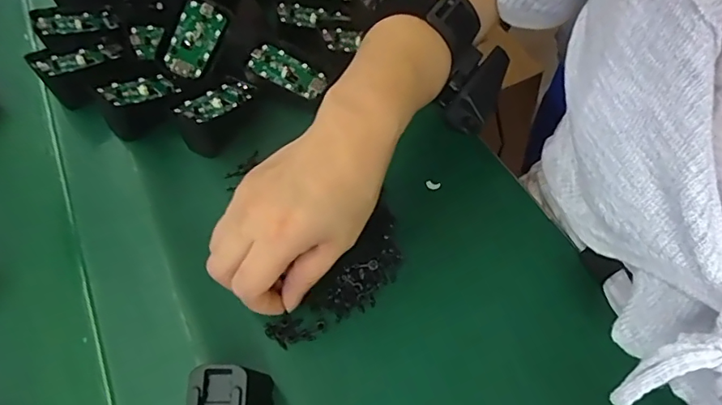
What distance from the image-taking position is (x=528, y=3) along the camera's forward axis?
0.329 meters

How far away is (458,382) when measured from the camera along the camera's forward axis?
29.8 centimetres

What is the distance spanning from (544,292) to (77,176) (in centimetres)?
35.9

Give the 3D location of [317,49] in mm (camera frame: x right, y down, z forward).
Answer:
(-36, -128, 432)

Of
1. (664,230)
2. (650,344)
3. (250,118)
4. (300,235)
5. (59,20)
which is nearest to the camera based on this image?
(664,230)

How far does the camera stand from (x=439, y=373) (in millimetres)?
302

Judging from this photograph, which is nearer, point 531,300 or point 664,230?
point 664,230

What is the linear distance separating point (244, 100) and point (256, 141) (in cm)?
3.3

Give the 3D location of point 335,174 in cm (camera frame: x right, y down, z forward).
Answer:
(-1.4, -1.5, 27.9)

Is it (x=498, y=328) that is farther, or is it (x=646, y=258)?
(x=498, y=328)

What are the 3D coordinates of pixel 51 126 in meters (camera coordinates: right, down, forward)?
(-0.260, -0.063, 0.453)

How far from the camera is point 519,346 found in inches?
11.89

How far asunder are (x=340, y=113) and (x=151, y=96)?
200mm

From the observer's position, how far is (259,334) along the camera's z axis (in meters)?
0.315

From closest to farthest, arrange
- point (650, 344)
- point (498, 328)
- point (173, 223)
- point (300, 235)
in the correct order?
point (650, 344) < point (300, 235) < point (498, 328) < point (173, 223)

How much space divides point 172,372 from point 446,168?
0.229 meters

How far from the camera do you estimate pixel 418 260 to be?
1.107 ft

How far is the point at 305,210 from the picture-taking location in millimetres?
272

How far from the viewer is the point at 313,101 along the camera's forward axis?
0.416 metres

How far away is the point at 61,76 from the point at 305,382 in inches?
12.21

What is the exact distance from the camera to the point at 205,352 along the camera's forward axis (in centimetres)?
30.7

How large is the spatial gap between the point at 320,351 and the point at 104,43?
1.098 ft

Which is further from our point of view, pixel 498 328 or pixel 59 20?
pixel 59 20
